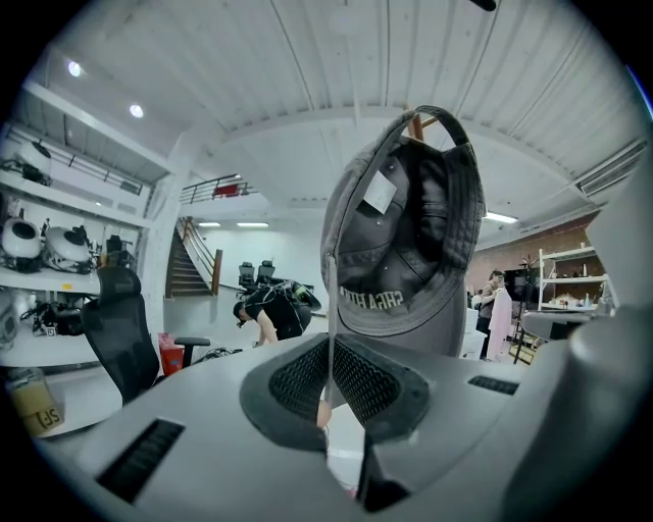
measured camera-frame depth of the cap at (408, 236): 15cm.
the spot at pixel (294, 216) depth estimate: 401cm.
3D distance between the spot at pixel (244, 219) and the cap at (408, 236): 543cm.
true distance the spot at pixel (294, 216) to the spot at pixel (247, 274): 217cm.
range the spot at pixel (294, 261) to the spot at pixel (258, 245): 130cm.
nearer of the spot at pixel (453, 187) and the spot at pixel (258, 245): The spot at pixel (453, 187).
